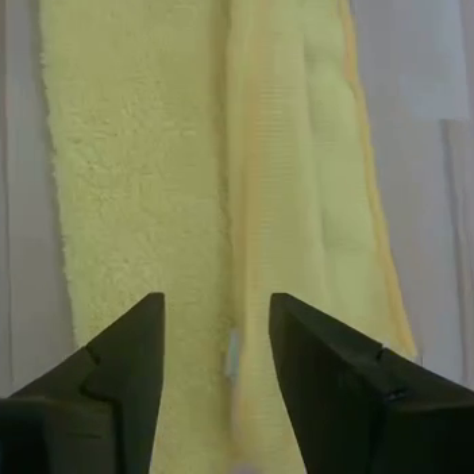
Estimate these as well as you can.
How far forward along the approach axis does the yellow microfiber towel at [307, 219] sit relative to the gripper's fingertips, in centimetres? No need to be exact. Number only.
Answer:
8
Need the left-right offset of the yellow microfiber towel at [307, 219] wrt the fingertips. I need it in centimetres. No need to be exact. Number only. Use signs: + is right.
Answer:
4
